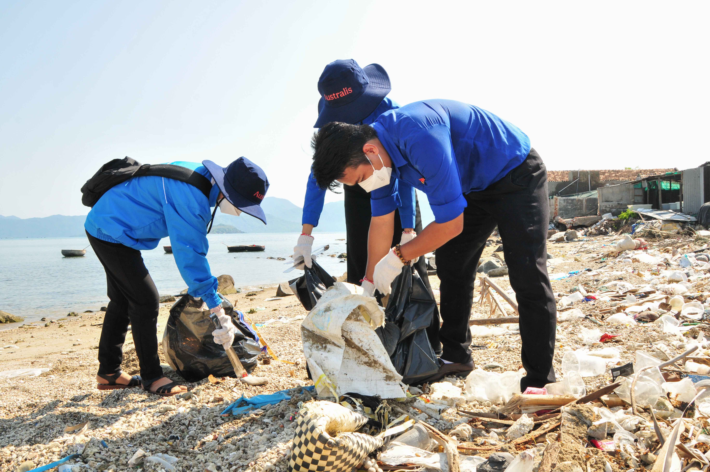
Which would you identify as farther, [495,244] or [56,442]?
[495,244]

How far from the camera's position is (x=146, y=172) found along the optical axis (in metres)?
2.52

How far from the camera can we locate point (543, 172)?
201cm

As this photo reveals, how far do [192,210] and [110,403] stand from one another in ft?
4.26

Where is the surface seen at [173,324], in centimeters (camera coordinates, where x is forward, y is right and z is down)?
(275, -123, 60)

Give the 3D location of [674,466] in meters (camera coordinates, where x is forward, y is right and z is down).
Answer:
(1.22, 0.97, 0.70)

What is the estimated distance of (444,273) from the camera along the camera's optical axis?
2.43 m

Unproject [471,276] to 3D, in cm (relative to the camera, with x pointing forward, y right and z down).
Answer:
(242, 69, 24)

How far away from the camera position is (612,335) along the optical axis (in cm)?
282

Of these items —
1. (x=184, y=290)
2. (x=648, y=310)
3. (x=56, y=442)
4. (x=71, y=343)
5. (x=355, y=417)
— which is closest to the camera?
(x=355, y=417)

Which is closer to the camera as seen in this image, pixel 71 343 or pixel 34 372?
pixel 34 372

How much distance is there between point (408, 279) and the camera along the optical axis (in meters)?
2.28

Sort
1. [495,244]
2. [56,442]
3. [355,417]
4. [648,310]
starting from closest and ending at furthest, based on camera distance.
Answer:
[355,417]
[56,442]
[648,310]
[495,244]

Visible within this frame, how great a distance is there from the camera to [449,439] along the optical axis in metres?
1.54

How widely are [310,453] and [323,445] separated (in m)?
0.06

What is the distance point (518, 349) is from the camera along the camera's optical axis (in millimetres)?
2824

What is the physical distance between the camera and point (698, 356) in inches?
81.7

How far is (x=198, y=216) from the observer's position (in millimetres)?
2455

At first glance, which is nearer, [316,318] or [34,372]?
[316,318]

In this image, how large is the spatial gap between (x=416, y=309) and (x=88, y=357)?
3608mm

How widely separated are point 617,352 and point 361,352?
5.28ft

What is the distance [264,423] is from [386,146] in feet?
4.71

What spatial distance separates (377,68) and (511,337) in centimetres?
223
